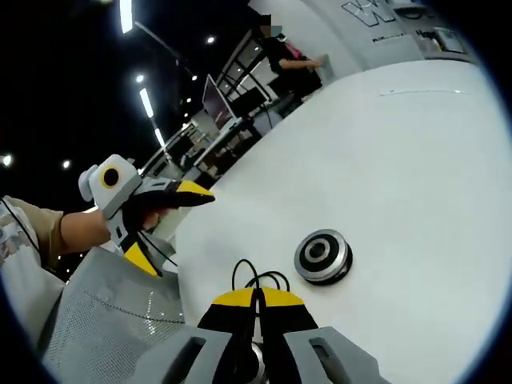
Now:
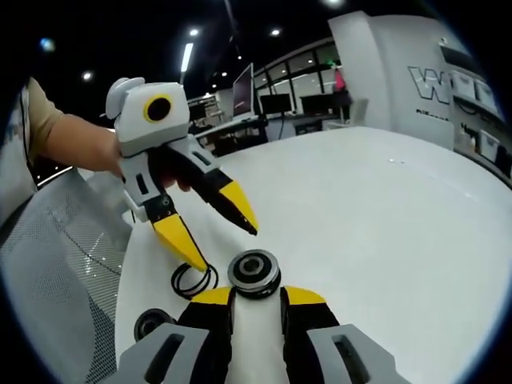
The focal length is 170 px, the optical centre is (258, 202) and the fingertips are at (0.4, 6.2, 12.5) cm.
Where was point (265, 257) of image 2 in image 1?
[328, 236]
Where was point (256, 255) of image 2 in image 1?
[318, 237]
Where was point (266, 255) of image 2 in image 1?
[329, 233]
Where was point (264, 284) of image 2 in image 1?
[336, 264]
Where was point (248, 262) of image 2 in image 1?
[313, 248]
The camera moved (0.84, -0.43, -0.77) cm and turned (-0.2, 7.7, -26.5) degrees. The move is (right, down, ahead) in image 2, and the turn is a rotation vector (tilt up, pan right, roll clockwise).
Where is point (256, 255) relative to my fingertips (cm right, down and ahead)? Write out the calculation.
Match in image 1: (318, 237)
Lens distortion: too large to triangulate
Depth by eye: about 13.6 cm
Right of the camera: about -0.1 cm
Down from the camera: about 4.4 cm
Offset = (right, down, depth) - fingertips = (-0.1, 4.4, 13.6) - (0.4, 6.2, 12.5) = (-0.5, -1.8, 1.1) cm
Between the fingers? maybe
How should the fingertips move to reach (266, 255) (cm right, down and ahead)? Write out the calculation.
Match in image 1: (329, 233)
Lens distortion: too large to triangulate
Depth by eye: about 13.4 cm
Right of the camera = (x - centre x) * depth / focal length = (266 - 258) * 13.4 / 170 = 0.6 cm
Down from the camera = (y - centre y) * depth / focal length = (255 - 202) * 13.4 / 170 = 4.2 cm
Offset = (right, down, depth) - fingertips = (0.6, 4.2, 13.4) - (0.4, 6.2, 12.5) = (0.2, -2.0, 0.9) cm
Between the fingers? no
